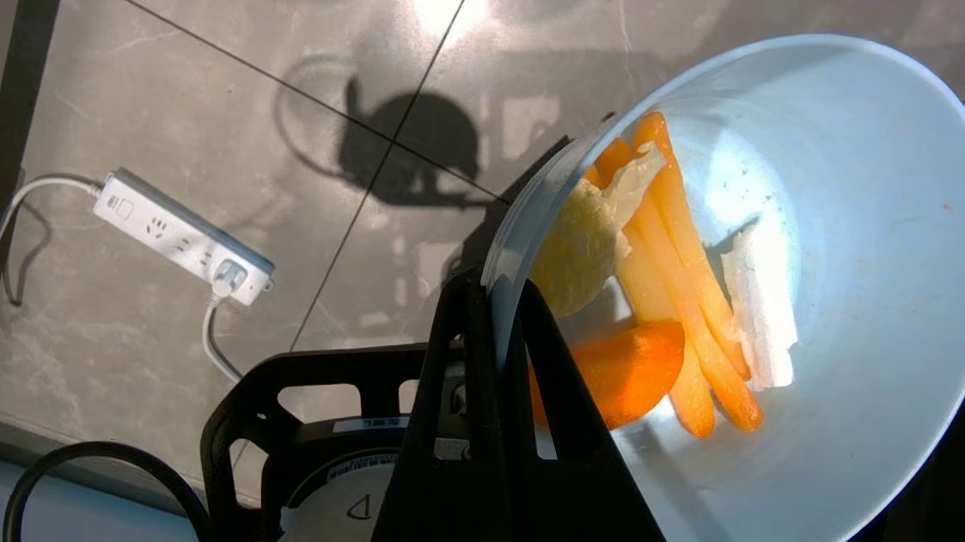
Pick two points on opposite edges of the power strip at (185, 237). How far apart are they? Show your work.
True size ≈ 6.3 cm
Edges: (171, 261), (199, 216)
Apparent size = √((199 − 171)² + (261 − 216)²) = 53 px
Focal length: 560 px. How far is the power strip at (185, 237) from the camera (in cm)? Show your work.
Distance = focal length × true size ÷ apparent size = 560 × 6.3 ÷ 53 = 66.6 cm
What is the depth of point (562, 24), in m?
0.618
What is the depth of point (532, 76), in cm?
63.9
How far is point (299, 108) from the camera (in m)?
0.639
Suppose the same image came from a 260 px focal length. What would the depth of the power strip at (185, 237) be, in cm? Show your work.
Distance = focal length × true size ÷ apparent size = 260 × 6.3 ÷ 53 = 30.9 cm
